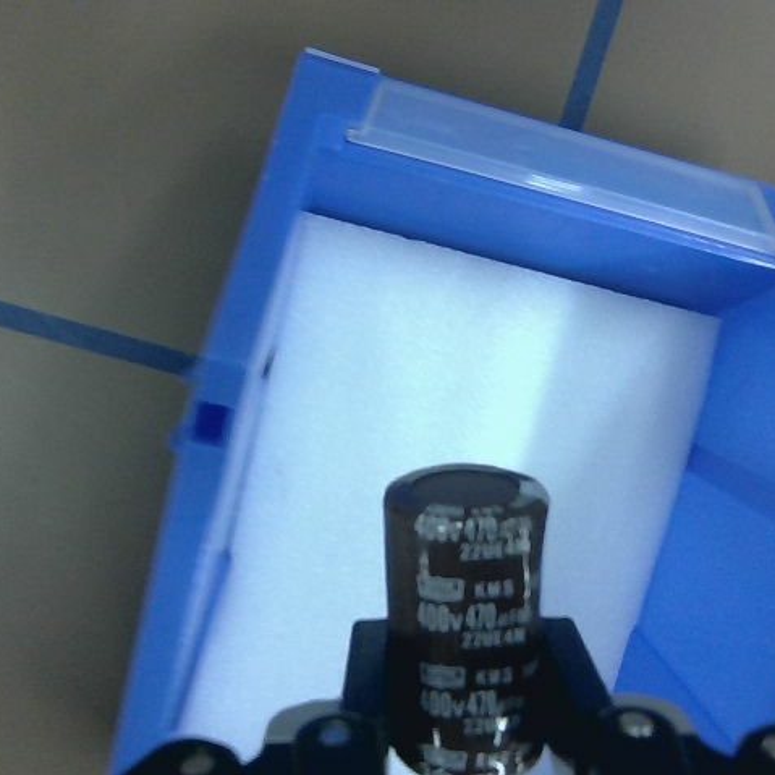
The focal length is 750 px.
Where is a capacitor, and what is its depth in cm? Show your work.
Position in the image: (465, 525)
Edges: (389, 620), (539, 620)
Size in pixels = 539 - 389 = 150 px
Real size ≈ 2.7 cm
Distance from the camera = focal length · real size / size in pixels = 750 · 2.7 / 150 = 13.5 cm
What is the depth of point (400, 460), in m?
0.318
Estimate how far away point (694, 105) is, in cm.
31.8
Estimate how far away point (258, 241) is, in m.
0.218
